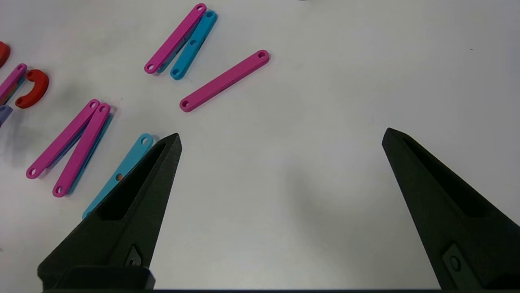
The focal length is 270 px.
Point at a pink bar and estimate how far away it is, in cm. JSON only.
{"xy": [255, 61], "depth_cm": 32.5}
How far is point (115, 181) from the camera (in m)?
0.304
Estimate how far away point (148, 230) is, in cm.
9.1
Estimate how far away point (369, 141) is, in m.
0.267
